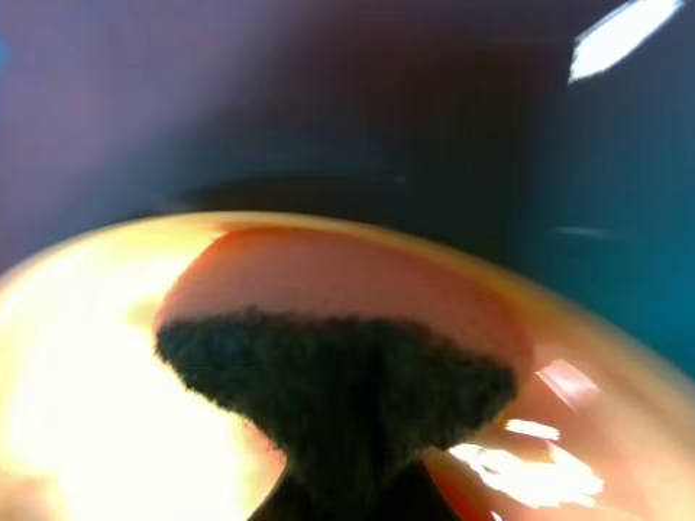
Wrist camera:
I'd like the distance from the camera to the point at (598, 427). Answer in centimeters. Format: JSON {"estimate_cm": 9.3}
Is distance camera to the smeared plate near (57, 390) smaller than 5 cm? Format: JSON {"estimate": false}
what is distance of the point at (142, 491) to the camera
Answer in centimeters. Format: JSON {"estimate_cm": 12.6}
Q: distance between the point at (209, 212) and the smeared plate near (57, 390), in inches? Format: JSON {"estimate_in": 2.7}
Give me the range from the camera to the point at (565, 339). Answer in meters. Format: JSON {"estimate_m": 0.089}
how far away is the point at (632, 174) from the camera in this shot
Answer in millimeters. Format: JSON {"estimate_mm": 78}
